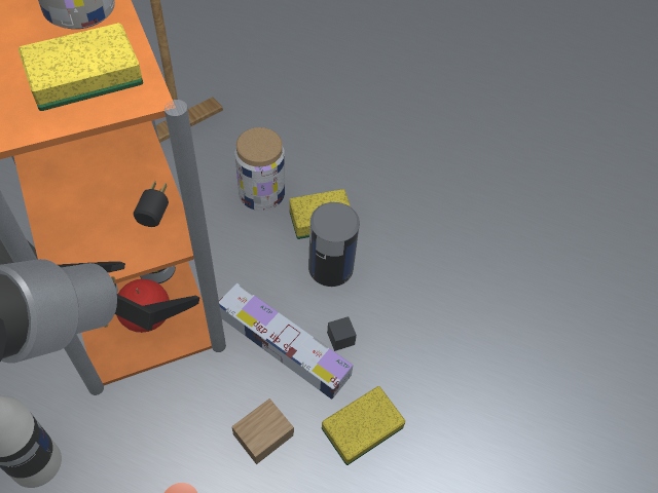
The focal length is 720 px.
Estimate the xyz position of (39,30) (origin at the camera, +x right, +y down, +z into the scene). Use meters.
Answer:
(-0.263, -0.197, 0.652)

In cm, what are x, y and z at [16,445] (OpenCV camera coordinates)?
(-33.0, 21.1, 75.9)

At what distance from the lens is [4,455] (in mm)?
762

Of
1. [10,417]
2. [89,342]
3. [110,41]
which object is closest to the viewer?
[110,41]

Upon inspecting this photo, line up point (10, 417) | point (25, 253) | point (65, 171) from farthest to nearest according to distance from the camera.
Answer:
point (65, 171) > point (10, 417) > point (25, 253)

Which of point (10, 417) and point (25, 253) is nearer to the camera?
point (25, 253)

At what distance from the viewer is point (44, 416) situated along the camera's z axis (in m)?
0.910

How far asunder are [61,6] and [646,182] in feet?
3.081

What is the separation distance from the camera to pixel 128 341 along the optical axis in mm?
965

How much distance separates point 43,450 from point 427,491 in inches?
17.90

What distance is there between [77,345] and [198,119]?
503mm

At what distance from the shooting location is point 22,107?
59.7 centimetres

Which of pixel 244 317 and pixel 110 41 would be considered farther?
pixel 244 317

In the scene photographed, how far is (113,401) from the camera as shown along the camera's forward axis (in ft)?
3.036

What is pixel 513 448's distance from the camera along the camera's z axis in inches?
36.00

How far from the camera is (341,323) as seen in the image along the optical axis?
38.22 inches

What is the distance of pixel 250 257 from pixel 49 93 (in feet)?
1.665

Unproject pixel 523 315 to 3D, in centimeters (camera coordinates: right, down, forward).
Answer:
(27.8, 9.9, 102.5)

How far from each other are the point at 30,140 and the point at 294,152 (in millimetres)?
632

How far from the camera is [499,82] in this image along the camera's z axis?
129.5cm

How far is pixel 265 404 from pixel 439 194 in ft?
1.477

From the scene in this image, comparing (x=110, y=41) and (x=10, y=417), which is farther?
(x=10, y=417)

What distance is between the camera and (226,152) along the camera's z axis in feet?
3.845
